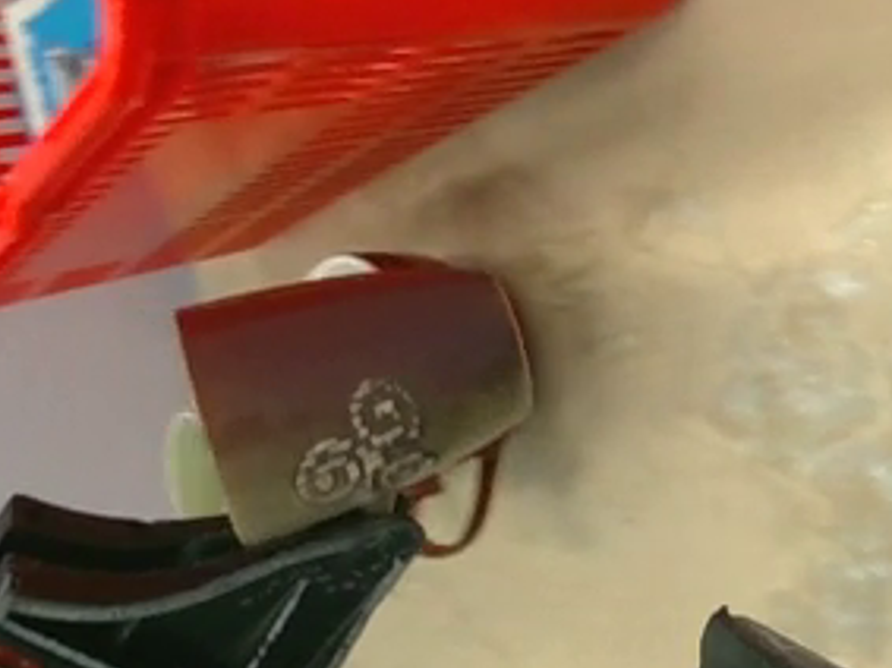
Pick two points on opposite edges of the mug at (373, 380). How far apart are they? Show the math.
Physical span ≈ 8.7 cm
Edge pixels: (200, 428), (522, 339)
Span in pixels = √((522 − 200)² + (428 − 339)²) = 334 px
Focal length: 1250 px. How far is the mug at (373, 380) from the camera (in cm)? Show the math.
Depth = focal length × physical span ÷ span in pixels = 1250 × 8.7 ÷ 334 = 32.6 cm
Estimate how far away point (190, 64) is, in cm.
33.0
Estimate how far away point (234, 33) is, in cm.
33.9
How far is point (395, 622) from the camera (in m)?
0.74
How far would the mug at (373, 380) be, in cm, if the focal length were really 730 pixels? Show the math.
Depth = focal length × physical span ÷ span in pixels = 730 × 8.7 ÷ 334 = 19.0 cm
